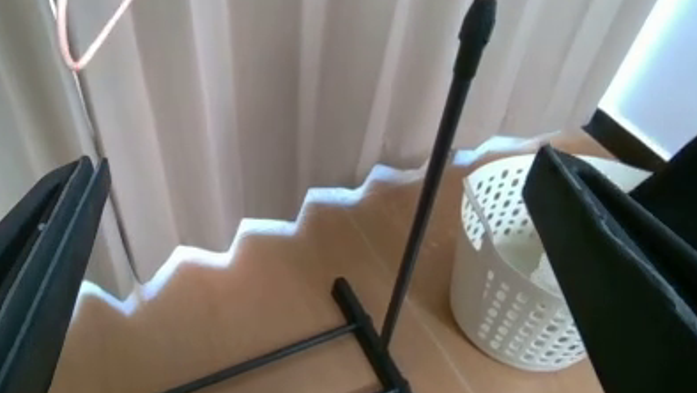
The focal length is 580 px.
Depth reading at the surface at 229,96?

Around 1.11 m

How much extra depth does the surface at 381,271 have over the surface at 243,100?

Around 0.28 m

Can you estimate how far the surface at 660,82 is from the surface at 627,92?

Around 0.10 m

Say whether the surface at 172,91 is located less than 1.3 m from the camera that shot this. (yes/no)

Yes

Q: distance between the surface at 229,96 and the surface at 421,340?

Around 0.68 m

